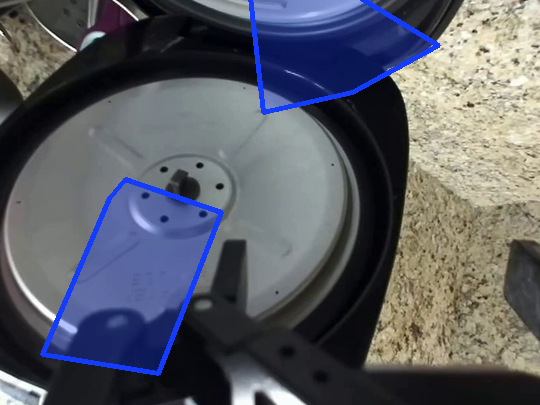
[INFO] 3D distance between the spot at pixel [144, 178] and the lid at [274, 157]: 7.1 cm
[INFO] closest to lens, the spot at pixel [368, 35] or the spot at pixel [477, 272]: the spot at pixel [368, 35]
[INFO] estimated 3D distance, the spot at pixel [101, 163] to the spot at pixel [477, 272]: 71.0 cm
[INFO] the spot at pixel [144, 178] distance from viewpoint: 26.4 cm
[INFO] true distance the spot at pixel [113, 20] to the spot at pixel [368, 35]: 22.8 cm
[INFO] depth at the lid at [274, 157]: 26.8 cm
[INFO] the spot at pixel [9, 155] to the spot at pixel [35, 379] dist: 12.6 cm
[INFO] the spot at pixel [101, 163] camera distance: 26.8 cm
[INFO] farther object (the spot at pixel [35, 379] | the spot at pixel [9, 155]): the spot at pixel [9, 155]
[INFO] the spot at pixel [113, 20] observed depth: 40.7 cm
